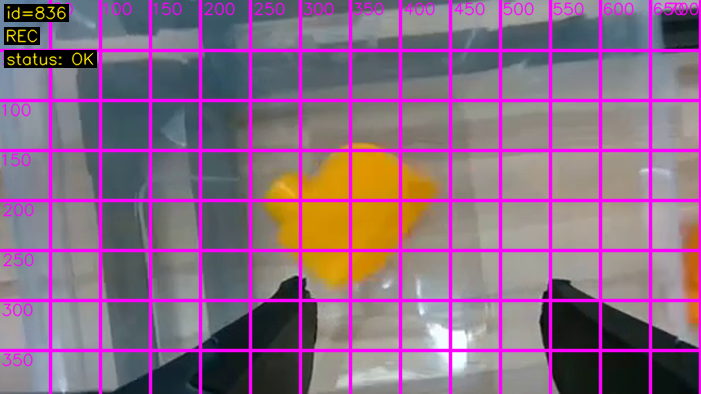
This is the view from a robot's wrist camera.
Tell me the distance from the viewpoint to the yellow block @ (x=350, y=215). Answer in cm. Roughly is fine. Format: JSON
{"answer_cm": 23}
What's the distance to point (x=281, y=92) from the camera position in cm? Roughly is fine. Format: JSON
{"answer_cm": 28}
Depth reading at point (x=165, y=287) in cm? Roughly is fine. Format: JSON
{"answer_cm": 28}
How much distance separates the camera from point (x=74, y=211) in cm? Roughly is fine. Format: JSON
{"answer_cm": 28}
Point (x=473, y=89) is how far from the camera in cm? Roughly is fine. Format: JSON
{"answer_cm": 28}
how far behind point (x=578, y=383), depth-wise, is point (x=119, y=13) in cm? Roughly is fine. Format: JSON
{"answer_cm": 7}
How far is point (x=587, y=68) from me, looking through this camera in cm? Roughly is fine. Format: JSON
{"answer_cm": 27}
